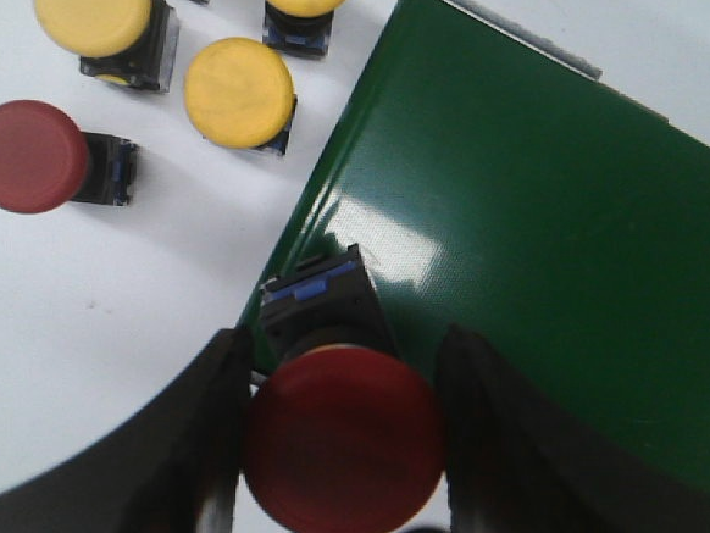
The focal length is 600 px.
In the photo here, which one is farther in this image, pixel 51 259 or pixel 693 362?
pixel 51 259

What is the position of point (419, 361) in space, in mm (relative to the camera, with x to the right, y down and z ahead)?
(24, 35, 224)

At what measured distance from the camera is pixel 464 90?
217 millimetres

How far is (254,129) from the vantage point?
20.5 cm

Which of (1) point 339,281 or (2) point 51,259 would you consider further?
(2) point 51,259

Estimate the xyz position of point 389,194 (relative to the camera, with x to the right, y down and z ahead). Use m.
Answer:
(0.013, -0.026, 0.217)

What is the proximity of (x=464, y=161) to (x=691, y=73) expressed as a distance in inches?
6.35

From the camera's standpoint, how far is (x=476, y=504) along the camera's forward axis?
102 mm

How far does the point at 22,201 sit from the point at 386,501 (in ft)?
0.52

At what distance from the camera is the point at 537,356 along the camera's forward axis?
23.0cm

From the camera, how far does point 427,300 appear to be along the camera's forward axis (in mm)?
223

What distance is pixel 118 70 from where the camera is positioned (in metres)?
0.23

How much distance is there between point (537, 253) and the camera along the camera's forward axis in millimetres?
226

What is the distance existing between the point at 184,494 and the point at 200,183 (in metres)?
0.21

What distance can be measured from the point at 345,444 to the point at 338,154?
128 millimetres

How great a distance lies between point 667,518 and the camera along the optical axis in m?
0.06

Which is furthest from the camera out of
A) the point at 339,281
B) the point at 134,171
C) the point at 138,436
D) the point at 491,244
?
the point at 134,171

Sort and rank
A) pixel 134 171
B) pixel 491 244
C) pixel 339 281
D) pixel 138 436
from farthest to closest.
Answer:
pixel 134 171
pixel 491 244
pixel 339 281
pixel 138 436

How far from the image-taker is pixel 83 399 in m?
0.28

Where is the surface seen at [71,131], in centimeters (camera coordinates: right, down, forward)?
(-9.5, -4.6, 19.9)

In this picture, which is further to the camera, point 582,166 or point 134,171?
point 134,171

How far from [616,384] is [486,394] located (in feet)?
0.52

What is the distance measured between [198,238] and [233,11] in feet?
0.35
